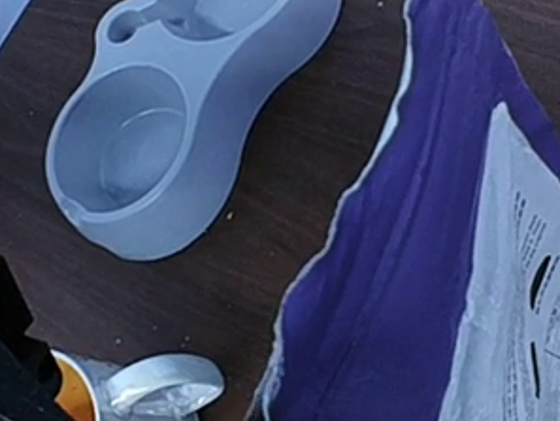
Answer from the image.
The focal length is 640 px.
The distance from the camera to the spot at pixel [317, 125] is 46.5 centimeters.
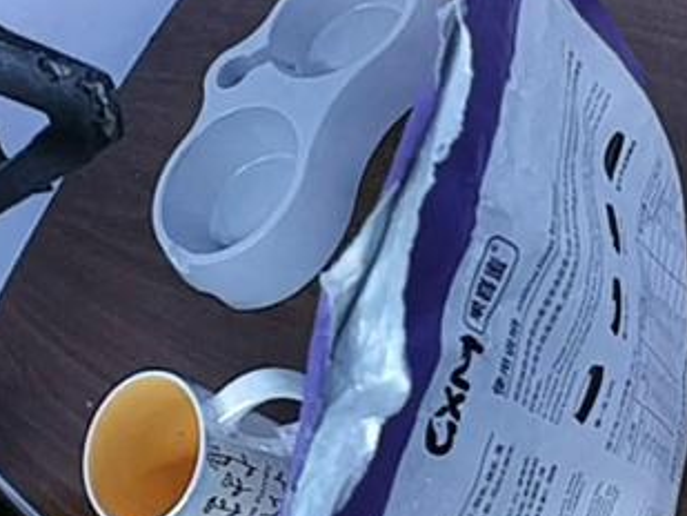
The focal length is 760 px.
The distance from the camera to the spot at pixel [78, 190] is 71.2 centimeters.
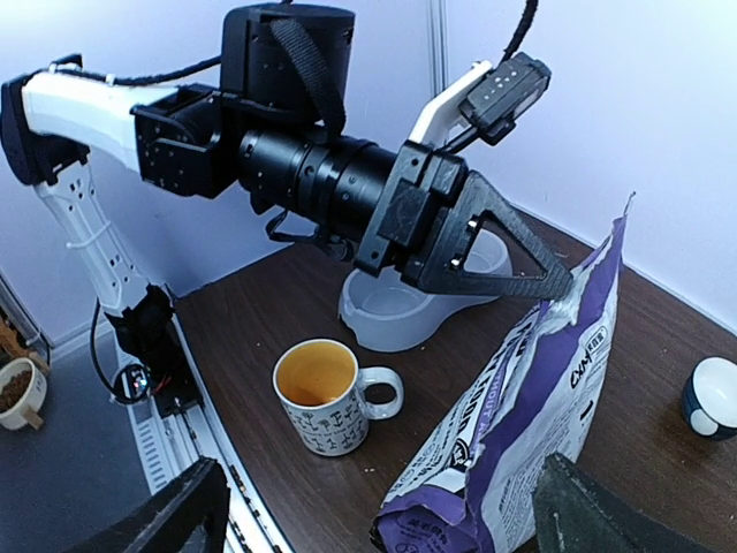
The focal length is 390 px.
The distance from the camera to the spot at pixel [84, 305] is 60.0 centimeters.
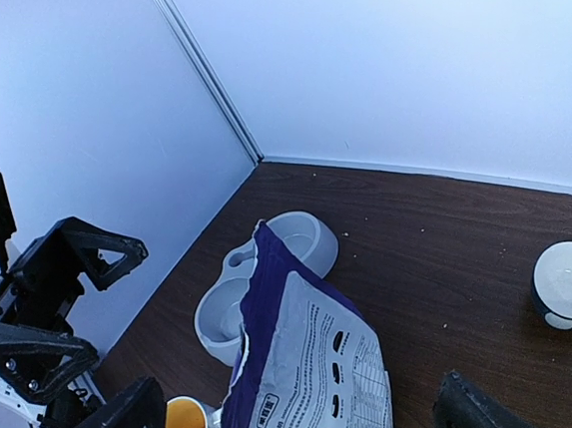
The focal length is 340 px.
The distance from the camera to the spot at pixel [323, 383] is 22.0 centimeters.
